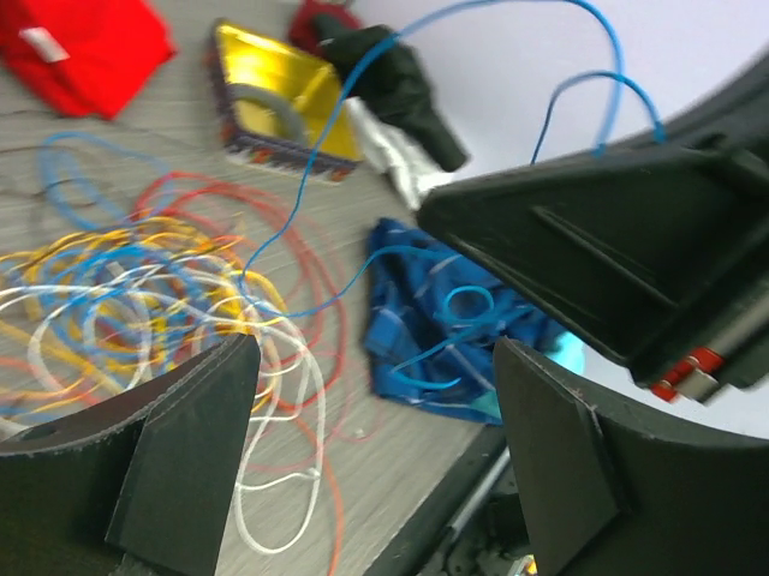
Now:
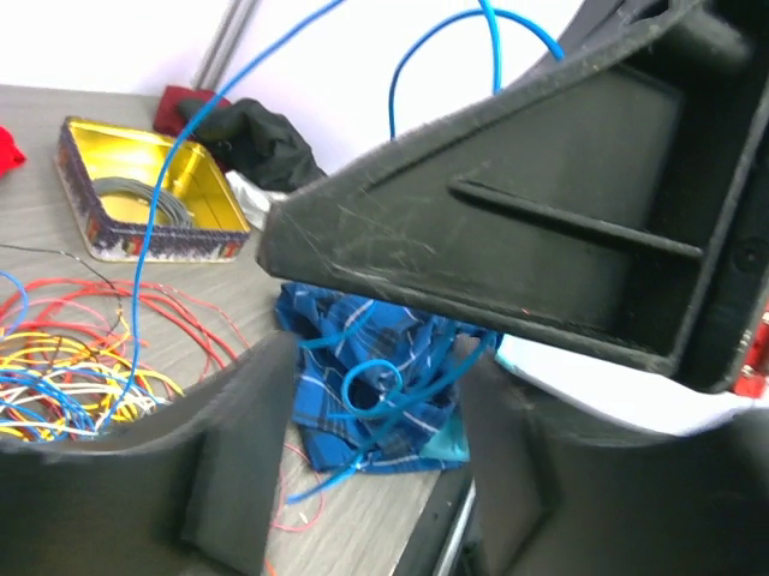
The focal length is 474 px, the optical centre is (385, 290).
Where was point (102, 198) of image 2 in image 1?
[236, 103]
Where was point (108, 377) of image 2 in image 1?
[224, 271]
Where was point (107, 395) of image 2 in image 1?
[221, 286]
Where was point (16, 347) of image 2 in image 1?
[155, 228]
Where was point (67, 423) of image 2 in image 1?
[189, 302]
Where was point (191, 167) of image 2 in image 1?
[316, 85]
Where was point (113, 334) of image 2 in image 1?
[231, 233]
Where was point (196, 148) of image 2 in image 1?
[325, 67]
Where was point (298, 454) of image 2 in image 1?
[365, 376]
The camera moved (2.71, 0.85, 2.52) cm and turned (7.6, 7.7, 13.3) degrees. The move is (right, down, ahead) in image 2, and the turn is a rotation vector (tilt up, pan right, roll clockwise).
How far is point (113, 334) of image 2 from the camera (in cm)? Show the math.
Match in image 1: (231, 233)
Lens distortion: small
Corrected for the turn = (231, 233) rotated by (-7.6, -7.7, -13.3) degrees = (156, 341)
Shift in x = 156 - 113 = 43 px
Pixels from centre = 156 - 385 = -229 px
Depth = (focal length * move right - pixels from centre * move ahead) / shift = (474 * 2.71 - (-229) * 2.52) / 43 = (1284.54 - (-577.08)) / 43 = 1861.62 / 43 = 43.3 cm
